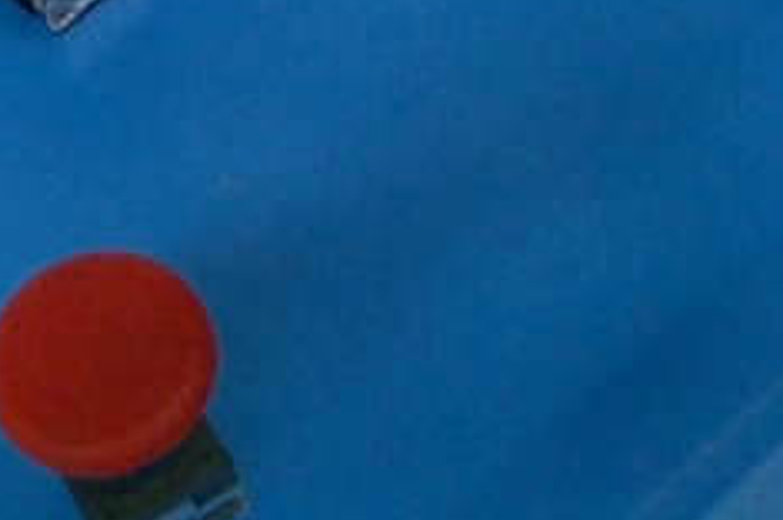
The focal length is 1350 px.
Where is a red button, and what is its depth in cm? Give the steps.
Pixel: (101, 351)
Edge pixels: (51, 266), (148, 460)
Span in pixels = √((148 - 51)² + (460 - 266)²) = 217 px
Actual span ≈ 3.7 cm
Depth = focal length · actual span / span in pixels = 1350 · 3.7 / 217 = 23.0 cm
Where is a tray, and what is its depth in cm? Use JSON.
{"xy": [561, 51], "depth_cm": 33.1}
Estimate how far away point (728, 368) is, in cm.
28.5
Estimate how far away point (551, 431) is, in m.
0.280
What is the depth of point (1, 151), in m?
0.324
